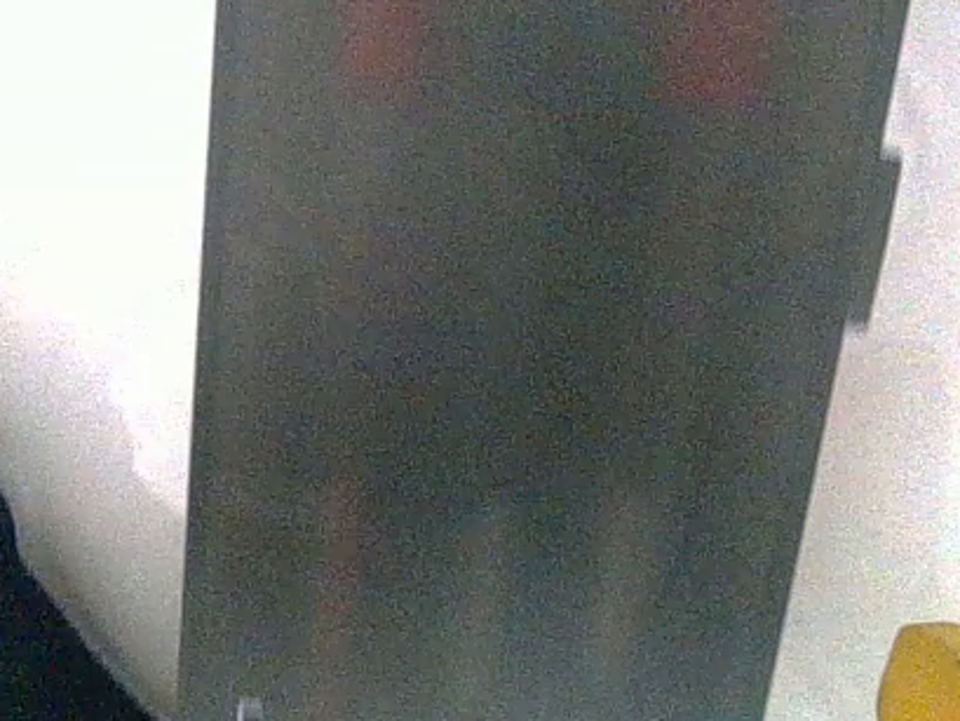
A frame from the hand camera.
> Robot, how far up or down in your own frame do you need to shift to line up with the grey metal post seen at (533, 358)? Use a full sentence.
In gripper coordinates, the vertical delta from the gripper's pointing axis to the grey metal post seen at (533, 358) is 0.027 m up.
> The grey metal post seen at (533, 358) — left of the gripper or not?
nope
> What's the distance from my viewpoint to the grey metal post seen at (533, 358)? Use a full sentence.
The distance between the lens and the grey metal post seen at (533, 358) is 0.095 m.
